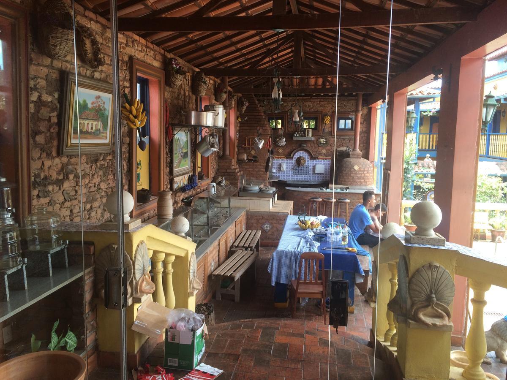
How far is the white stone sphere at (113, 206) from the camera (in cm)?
237.9
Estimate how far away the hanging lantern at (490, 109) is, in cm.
396.1
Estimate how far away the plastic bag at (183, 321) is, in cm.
254.9
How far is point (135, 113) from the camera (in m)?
4.199
